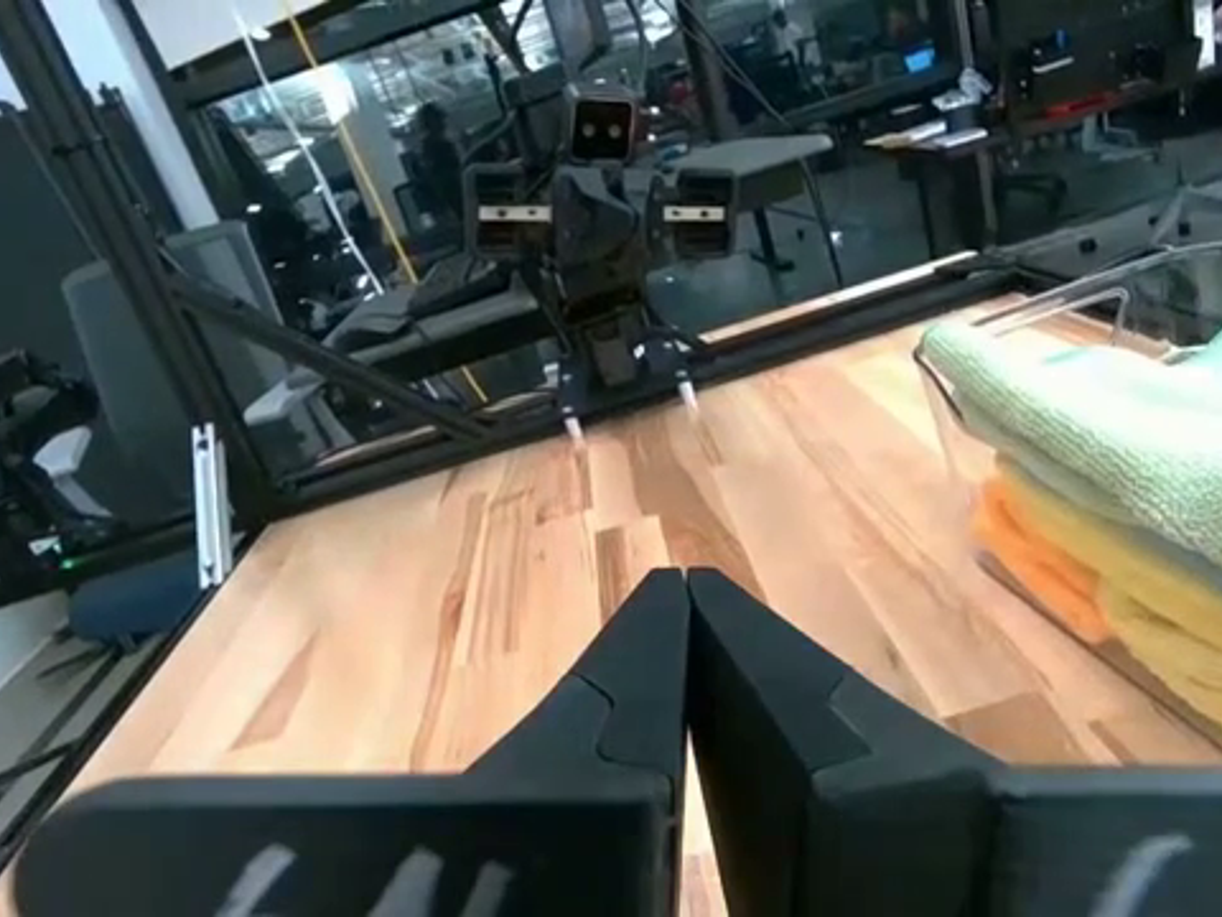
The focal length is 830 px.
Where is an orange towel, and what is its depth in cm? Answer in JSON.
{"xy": [1047, 571], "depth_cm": 35.1}
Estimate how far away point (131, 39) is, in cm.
333.9
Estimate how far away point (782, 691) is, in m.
0.07
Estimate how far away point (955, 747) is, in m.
0.06
